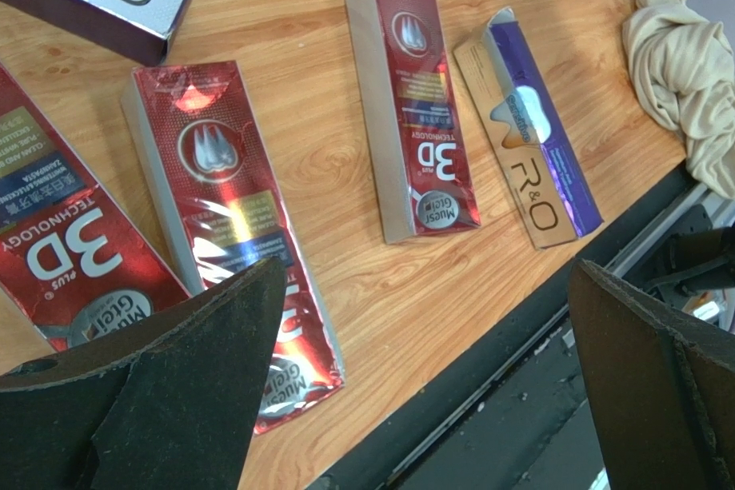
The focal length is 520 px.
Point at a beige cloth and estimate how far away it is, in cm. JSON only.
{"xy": [700, 101], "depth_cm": 59.0}
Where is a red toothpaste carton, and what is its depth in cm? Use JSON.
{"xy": [3, 183], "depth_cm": 22.0}
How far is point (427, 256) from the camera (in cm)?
38.5
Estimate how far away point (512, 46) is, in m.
0.415
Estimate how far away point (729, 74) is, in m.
0.599
